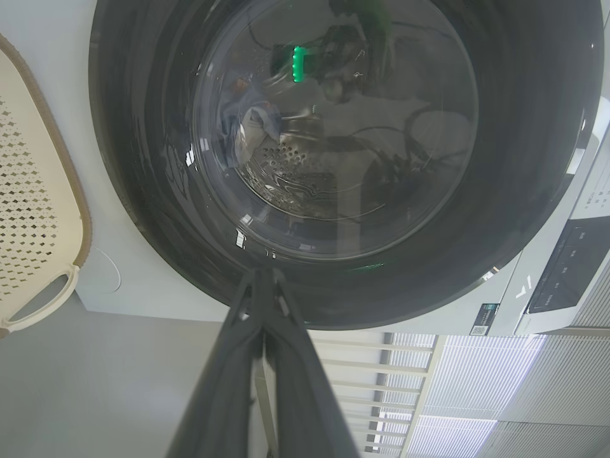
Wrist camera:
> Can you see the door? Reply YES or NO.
YES
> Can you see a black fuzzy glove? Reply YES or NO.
NO
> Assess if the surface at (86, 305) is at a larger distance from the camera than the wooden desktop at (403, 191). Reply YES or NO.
no wooden desktop visible
